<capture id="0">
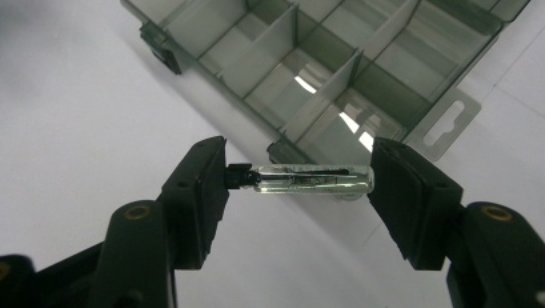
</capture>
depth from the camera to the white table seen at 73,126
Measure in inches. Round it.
Roughly 8 inches.

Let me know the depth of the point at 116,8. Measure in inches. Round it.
Roughly 9 inches.

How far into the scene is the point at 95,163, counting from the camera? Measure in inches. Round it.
Roughly 8 inches.

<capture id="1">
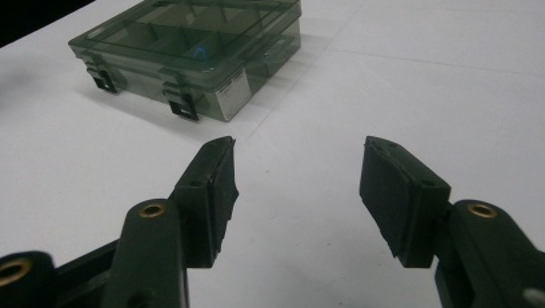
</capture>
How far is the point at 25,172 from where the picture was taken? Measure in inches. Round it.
Roughly 9 inches.

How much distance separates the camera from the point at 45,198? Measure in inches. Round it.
Roughly 8 inches.

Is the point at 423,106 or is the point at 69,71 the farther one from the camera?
The point at 69,71.

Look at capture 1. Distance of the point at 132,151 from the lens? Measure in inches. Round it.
Roughly 9 inches.

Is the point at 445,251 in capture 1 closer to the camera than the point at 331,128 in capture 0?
Yes.

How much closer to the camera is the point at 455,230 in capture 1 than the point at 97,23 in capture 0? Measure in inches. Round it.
7 inches.

